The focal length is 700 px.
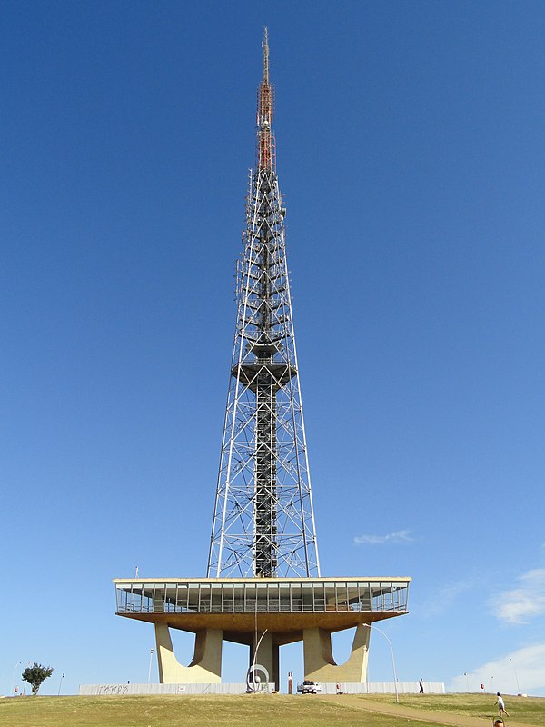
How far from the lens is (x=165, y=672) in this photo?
72562 millimetres

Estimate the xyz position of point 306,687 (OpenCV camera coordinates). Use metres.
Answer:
(3.19, 30.32, 65.56)

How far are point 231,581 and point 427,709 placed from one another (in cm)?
2808

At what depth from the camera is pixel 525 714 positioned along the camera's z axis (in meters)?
46.9

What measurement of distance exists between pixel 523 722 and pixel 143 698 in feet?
97.4

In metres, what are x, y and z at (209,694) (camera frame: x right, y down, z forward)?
(-5.43, 28.48, 60.25)

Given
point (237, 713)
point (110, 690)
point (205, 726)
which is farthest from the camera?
point (110, 690)

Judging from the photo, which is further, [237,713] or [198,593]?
[198,593]

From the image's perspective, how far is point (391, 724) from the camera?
38562 millimetres

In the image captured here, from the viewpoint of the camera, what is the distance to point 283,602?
7400 cm

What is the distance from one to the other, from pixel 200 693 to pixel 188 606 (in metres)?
13.4

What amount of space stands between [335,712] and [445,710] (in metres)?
8.69

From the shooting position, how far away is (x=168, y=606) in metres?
74.5

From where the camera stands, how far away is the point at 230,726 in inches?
1484

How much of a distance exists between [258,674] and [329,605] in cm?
1212

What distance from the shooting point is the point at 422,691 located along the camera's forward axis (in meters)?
62.7

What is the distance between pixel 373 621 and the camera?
7631cm

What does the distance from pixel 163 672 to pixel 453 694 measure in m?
29.4

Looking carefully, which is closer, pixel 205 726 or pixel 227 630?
pixel 205 726

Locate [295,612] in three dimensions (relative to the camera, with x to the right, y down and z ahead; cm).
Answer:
(242, 2601, 7306)

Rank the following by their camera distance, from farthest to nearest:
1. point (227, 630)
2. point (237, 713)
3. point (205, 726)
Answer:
point (227, 630) → point (237, 713) → point (205, 726)

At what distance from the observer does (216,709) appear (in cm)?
4831

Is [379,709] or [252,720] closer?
[252,720]
